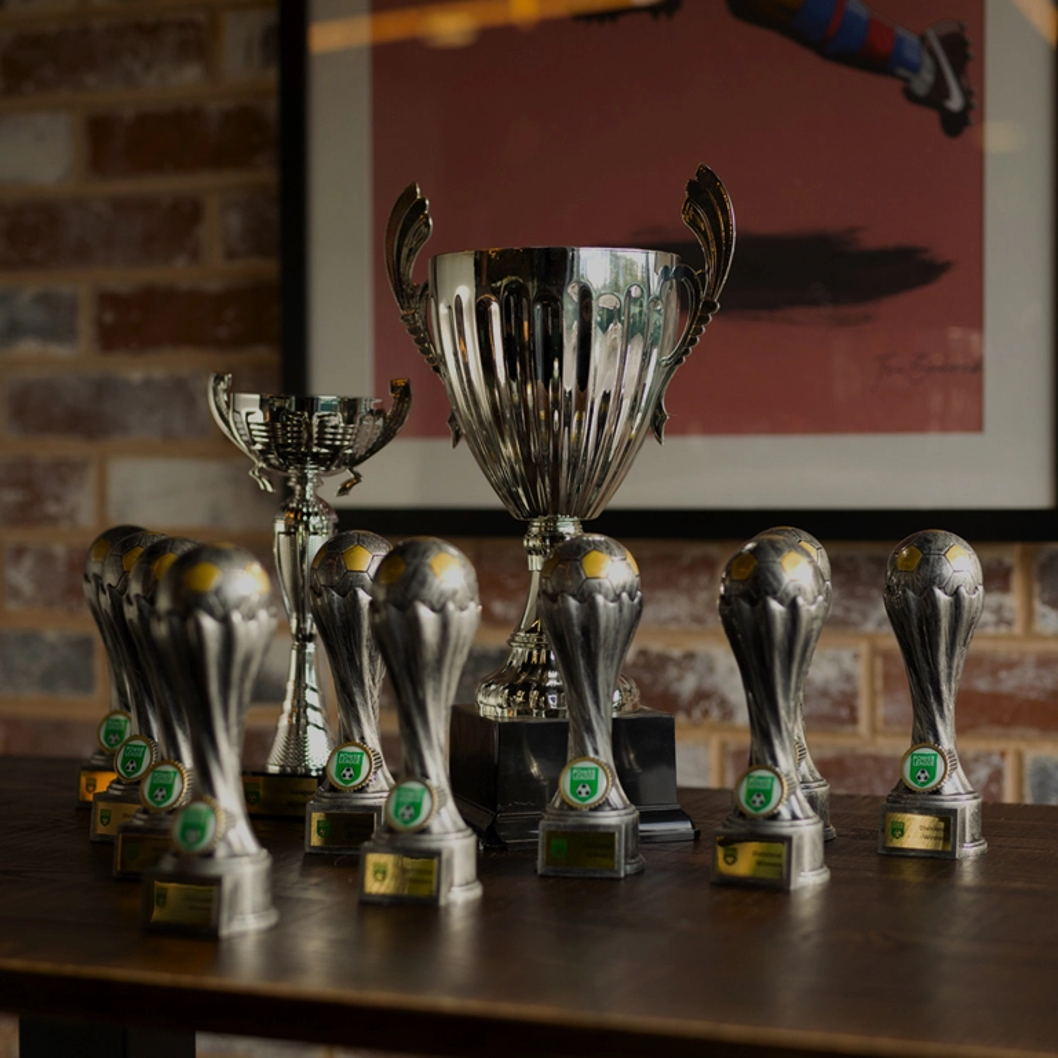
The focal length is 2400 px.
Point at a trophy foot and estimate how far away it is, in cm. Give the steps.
Pixel: (931, 825)
Edge pixels: (880, 824), (980, 828)
Span in pixels = sqrt((980 - 880)**2 + (828 - 824)**2) = 100 px
Real span ~ 5.9 cm
Distance = focal length * real span / span in pixels = 2400 * 5.9 / 100 = 141.6 cm
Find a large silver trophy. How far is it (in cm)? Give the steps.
Pixel: (551, 413)
Edge pixels: (507, 843), (568, 248)
Span in pixels = sqrt((568 - 507)**2 + (843 - 248)**2) = 598 px
Real span ~ 37.7 cm
Distance = focal length * real span / span in pixels = 2400 * 37.7 / 598 = 151.3 cm
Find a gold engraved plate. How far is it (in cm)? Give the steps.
Pixel: (582, 850)
Edge pixels: (547, 847), (616, 853)
Span in pixels = sqrt((616 - 547)**2 + (853 - 847)**2) = 69 px
Real span ~ 3.9 cm
Distance = focal length * real span / span in pixels = 2400 * 3.9 / 69 = 135.7 cm
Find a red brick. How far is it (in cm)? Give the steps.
Pixel: (182, 139)
Edge pixels: (88, 146), (274, 132)
Span in pixels = sqrt((274 - 88)**2 + (146 - 132)**2) = 187 px
Real span ~ 17.1 cm
Distance = focal length * real span / span in pixels = 2400 * 17.1 / 187 = 219.5 cm
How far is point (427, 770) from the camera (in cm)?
131.8
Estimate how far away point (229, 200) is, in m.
2.188
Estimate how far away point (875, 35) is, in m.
1.951
